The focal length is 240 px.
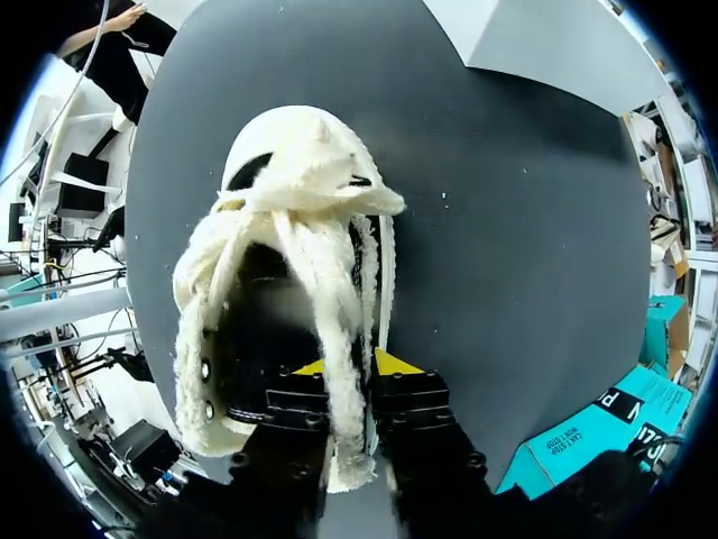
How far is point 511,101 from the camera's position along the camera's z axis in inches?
5.34

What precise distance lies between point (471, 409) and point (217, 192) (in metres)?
0.27

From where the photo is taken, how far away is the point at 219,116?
0.487 ft

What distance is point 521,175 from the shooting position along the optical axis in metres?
0.14

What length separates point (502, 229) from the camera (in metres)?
0.14

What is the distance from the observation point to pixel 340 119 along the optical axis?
145 millimetres

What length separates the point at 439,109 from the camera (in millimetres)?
141

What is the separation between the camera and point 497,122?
139mm

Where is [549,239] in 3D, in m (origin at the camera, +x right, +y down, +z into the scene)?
(0.149, -0.021, 0.143)

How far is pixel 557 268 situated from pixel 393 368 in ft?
0.53

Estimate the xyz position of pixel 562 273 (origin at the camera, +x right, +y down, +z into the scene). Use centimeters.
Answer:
(16.8, 0.6, 14.4)

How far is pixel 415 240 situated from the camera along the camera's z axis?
14.9 centimetres

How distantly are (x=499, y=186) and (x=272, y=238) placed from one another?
154 millimetres

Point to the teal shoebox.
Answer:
(583, 439)

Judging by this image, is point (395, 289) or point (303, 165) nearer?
point (303, 165)

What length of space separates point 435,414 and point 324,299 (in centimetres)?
5.5

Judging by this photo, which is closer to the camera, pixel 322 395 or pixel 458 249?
pixel 322 395
